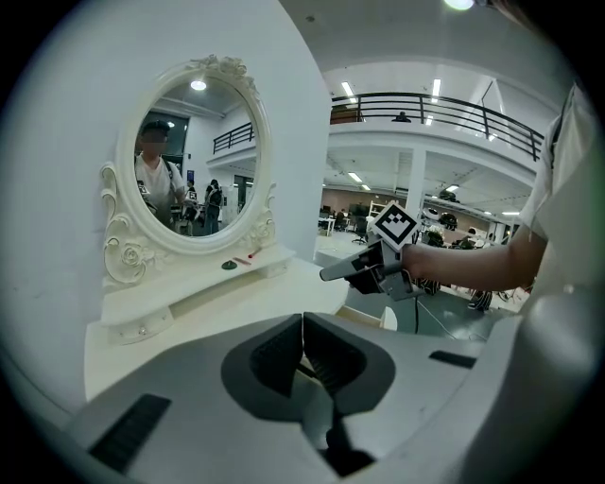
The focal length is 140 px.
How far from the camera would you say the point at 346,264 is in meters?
0.243

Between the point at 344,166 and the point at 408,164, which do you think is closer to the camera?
the point at 408,164

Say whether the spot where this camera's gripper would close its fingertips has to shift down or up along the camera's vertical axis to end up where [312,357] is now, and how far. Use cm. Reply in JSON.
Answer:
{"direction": "down", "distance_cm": 3.5}

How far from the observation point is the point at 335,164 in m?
3.966

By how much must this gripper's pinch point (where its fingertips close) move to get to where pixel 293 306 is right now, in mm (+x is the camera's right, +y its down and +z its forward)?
(-29, 164, 351)

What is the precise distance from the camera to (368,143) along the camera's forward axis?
2253mm

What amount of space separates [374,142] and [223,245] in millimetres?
3054

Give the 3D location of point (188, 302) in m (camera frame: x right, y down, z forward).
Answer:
(-0.369, 0.197, 0.385)

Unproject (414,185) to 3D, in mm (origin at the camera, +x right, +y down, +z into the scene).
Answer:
(1942, -971, 1942)

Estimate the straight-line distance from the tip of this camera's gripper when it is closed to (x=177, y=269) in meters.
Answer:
0.480

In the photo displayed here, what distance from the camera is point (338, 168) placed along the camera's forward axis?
410.7 cm

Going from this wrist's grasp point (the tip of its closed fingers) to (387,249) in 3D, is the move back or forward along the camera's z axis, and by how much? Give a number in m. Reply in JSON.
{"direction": "forward", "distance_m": 0.095}

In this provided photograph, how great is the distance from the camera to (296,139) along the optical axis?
0.700m

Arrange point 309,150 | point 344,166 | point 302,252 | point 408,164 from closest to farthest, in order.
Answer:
point 309,150 → point 302,252 → point 408,164 → point 344,166

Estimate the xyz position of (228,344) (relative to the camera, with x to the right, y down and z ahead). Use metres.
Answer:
(-0.037, 0.053, 0.060)

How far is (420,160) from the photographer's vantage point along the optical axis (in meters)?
1.784

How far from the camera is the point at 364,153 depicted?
9.150 ft

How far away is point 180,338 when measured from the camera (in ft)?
0.851

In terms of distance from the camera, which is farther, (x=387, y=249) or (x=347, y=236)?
(x=347, y=236)

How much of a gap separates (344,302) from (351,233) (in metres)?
5.337

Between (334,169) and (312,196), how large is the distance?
12.480 feet

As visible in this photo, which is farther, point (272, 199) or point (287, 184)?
point (287, 184)

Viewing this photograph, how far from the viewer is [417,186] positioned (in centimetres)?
191.2

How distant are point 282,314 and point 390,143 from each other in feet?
10.161

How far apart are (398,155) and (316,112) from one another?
2.670m

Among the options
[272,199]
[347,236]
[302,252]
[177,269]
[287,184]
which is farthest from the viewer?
[347,236]

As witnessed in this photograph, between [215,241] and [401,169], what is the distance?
4492 mm
